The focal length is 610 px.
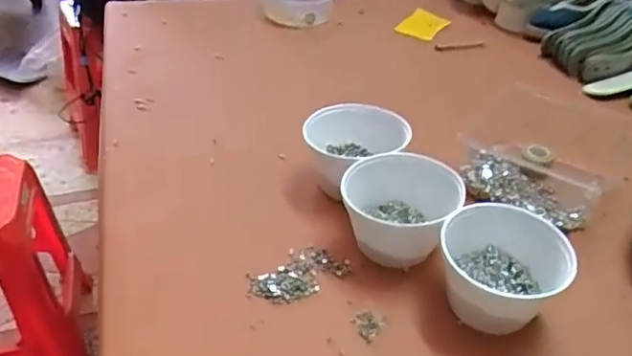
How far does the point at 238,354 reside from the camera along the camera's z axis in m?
0.58

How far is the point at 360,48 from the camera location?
1.08m

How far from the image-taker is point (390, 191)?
2.356ft

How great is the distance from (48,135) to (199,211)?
160.2cm

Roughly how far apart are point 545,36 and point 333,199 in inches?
22.60

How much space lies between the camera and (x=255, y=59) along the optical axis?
3.438ft

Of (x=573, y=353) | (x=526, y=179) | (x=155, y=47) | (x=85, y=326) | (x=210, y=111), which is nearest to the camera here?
(x=573, y=353)

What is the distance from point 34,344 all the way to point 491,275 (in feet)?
3.58

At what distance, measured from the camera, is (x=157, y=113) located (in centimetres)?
91.7

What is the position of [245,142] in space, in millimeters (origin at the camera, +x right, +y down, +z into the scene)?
(-97, -50, 849)

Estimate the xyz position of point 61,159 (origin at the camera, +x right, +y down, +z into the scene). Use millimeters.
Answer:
(-890, -65, 2146)

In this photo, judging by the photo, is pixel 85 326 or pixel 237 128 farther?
pixel 85 326

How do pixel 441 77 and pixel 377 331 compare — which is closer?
pixel 377 331

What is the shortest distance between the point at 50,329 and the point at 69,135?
976 mm

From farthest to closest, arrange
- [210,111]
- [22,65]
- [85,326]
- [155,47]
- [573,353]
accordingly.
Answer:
[22,65] → [85,326] → [155,47] → [210,111] → [573,353]

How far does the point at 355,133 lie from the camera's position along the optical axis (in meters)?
0.79

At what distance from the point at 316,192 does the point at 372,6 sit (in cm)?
59.8

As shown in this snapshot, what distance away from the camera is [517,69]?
111.4 centimetres

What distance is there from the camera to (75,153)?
2149mm

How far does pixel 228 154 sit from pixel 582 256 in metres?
0.46

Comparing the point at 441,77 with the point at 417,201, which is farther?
the point at 441,77

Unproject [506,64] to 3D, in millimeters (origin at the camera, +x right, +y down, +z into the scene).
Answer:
(349, -208, 1125)

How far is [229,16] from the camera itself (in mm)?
1133
